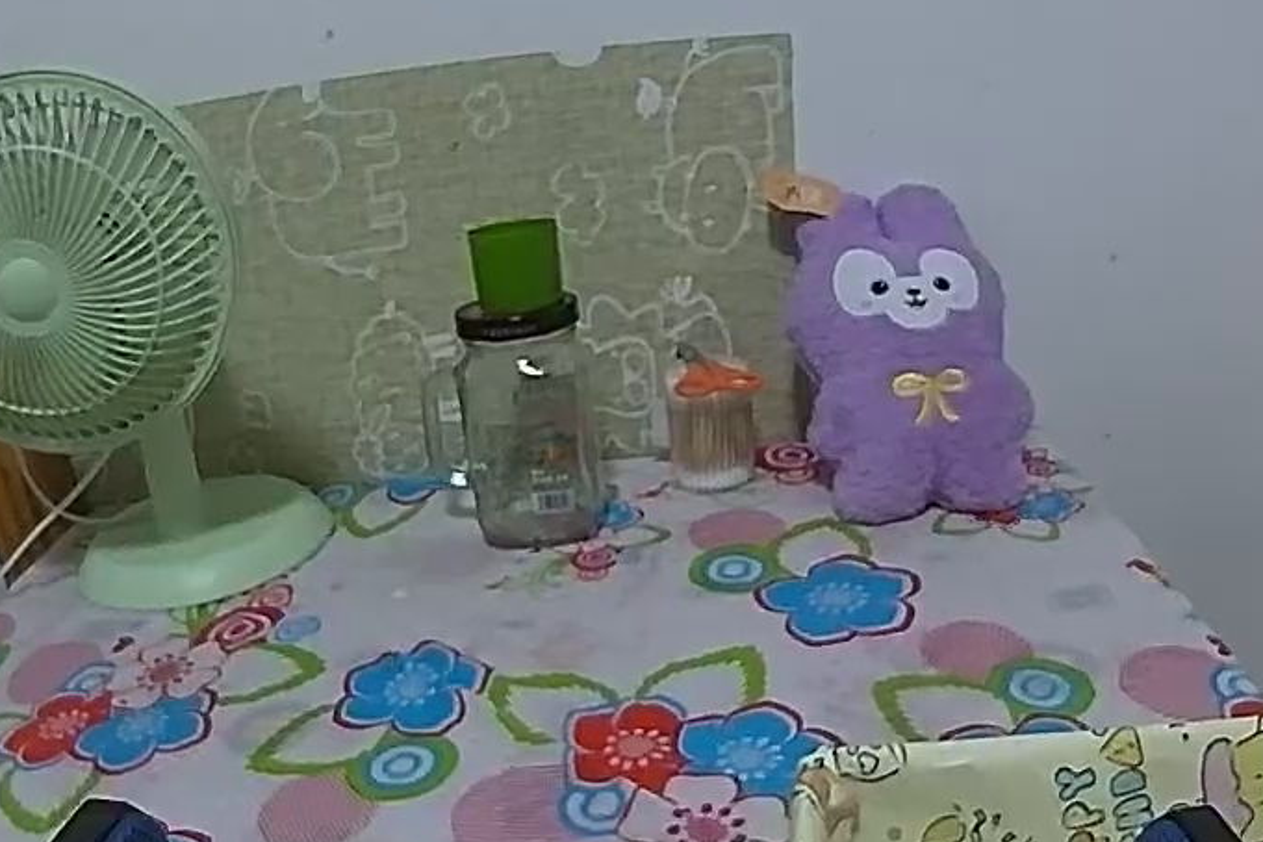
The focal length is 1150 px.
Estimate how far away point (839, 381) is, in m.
0.683
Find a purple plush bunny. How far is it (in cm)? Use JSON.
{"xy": [900, 318], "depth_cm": 67.3}
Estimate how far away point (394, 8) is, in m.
0.702
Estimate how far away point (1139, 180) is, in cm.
74.7
